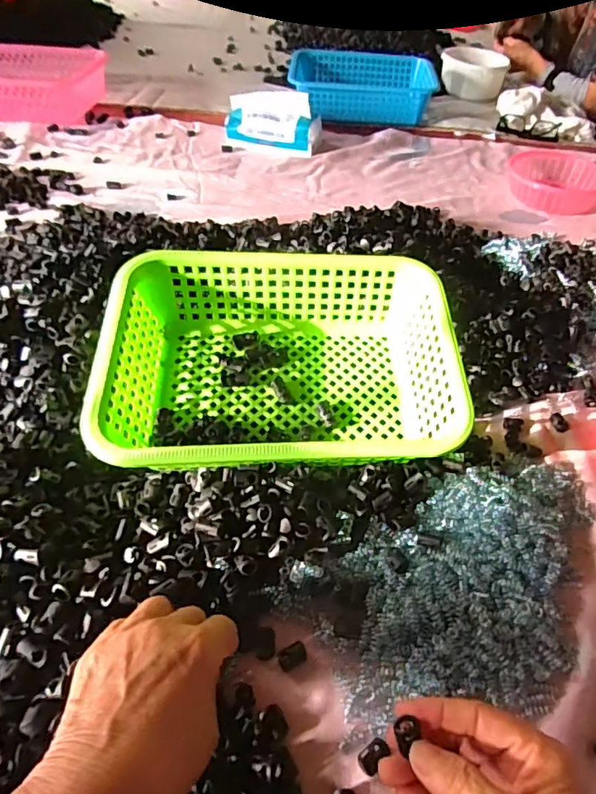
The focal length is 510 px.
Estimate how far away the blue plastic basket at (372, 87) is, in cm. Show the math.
Opposite edges: (287, 82), (438, 91)
Real span ≈ 32.4 cm
Apparent span = √((438 - 287)² + (91 - 82)²) = 151 px
Depth = focal length · real span / apparent span = 510 · 32.4 / 151 = 109.4 cm
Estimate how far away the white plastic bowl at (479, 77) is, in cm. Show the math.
Opposite edges: (441, 68), (509, 68)
Real span ≈ 16.7 cm
Apparent span = 509 - 441 = 68 px
Depth = focal length · real span / apparent span = 510 · 16.7 / 68 = 125.2 cm
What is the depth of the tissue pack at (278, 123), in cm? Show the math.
Opposite edges: (224, 124), (321, 124)
Real span ≈ 17.6 cm
Apparent span = 321 - 224 = 97 px
Depth = focal length · real span / apparent span = 510 · 17.6 / 97 = 92.5 cm
